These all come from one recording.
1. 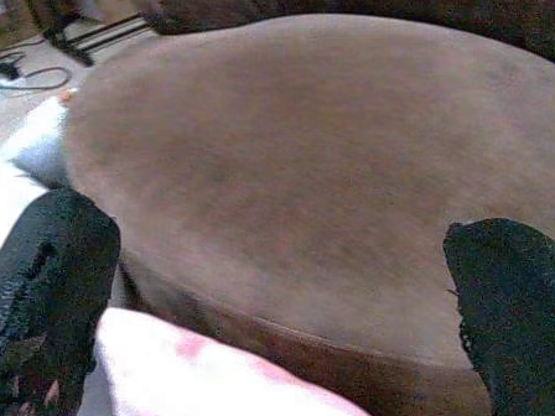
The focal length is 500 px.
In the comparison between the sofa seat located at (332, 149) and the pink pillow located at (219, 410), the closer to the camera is the pink pillow.
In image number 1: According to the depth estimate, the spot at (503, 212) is 15 inches from the camera.
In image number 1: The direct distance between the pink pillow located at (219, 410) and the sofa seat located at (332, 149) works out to 9 inches.
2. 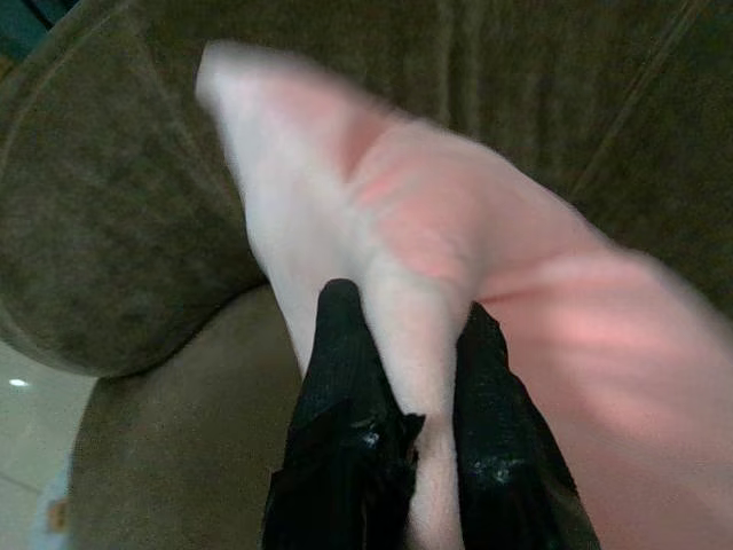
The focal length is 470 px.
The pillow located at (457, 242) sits 3 inches from the camera.
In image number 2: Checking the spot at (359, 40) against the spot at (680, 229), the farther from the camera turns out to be the spot at (359, 40).
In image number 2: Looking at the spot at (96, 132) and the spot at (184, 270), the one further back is the spot at (184, 270).
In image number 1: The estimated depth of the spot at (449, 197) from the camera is 15 inches.
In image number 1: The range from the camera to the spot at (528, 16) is 23 inches.
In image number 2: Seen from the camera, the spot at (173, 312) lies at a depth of 23 inches.
